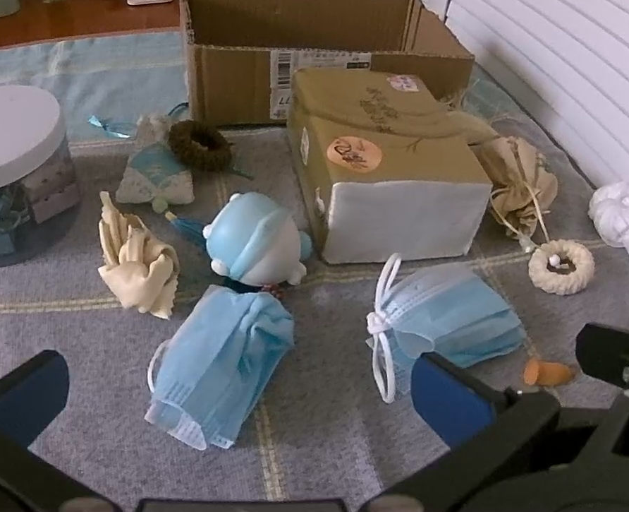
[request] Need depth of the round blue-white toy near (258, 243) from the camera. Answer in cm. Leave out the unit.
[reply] 25.6
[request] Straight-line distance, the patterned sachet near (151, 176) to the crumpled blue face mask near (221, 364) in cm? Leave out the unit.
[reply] 15.0
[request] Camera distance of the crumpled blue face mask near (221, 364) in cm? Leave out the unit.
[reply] 21.3
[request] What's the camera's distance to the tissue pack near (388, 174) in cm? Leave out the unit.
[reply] 27.1
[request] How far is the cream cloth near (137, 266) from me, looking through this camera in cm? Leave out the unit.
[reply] 25.0
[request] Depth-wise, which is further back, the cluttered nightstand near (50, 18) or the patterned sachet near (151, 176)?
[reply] cluttered nightstand
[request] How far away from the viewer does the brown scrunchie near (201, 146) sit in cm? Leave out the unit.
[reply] 35.0
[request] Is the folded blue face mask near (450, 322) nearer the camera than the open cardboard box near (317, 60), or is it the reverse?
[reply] folded blue face mask
